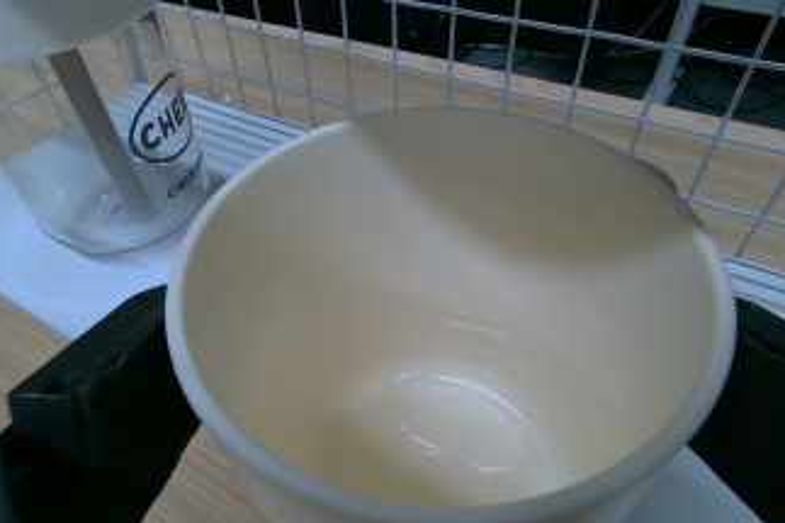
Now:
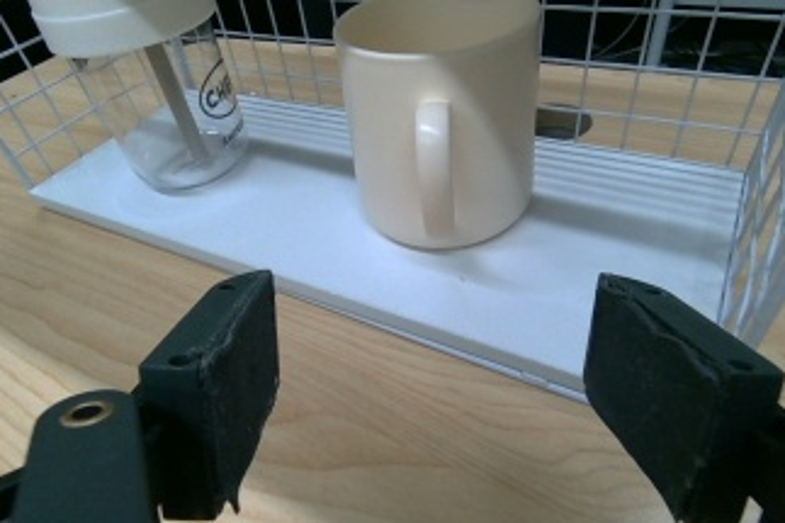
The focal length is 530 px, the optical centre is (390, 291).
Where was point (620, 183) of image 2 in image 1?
hidden
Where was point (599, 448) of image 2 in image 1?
out of view
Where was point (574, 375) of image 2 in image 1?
out of view
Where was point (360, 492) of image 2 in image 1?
out of view
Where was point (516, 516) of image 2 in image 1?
out of view
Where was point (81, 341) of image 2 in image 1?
out of view
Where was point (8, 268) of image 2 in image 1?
out of view
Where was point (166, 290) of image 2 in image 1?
hidden
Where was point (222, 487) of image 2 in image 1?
on the gripper
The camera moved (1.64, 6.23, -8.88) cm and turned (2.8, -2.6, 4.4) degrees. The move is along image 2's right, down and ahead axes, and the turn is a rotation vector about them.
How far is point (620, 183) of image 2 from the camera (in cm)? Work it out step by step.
Same point in image 1: hidden, so can't triangulate
Depth: about 26.2 cm
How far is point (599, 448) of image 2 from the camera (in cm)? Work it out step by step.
Same point in image 1: out of view, so can't triangulate
Depth: about 18.6 cm
